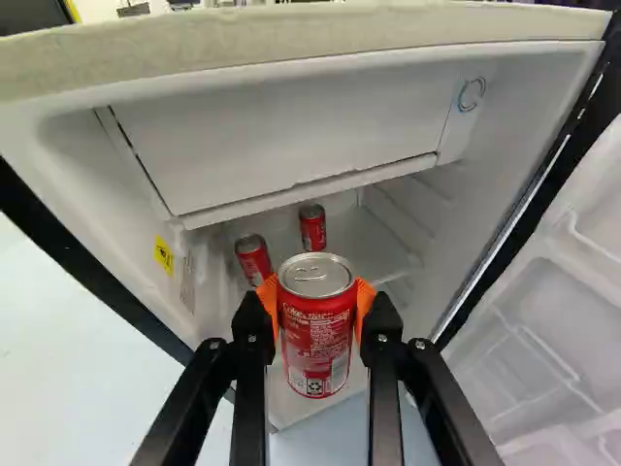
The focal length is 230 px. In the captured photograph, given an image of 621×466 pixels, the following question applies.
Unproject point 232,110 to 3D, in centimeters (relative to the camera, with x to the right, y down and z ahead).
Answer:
(-6.9, -10.4, 18.2)

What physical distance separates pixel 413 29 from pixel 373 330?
0.17 metres

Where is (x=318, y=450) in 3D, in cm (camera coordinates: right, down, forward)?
(-0.3, 54.2, 59.4)

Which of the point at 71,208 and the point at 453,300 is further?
the point at 453,300

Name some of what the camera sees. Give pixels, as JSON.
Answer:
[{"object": "red drink can", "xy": [316, 335]}]

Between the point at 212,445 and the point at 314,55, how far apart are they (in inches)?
33.69

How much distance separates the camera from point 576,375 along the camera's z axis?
229 mm

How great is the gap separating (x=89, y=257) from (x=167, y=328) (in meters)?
0.10

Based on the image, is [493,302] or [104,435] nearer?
[493,302]

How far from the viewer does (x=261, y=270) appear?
1.456 ft

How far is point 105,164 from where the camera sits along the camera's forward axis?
155 mm

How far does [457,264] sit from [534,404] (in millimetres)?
210

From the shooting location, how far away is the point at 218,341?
126 millimetres

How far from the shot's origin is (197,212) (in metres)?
0.25

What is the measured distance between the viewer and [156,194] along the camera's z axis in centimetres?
20.7

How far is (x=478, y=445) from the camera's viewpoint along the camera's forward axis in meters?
0.08

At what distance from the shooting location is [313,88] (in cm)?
19.4

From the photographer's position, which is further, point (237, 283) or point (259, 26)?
point (237, 283)
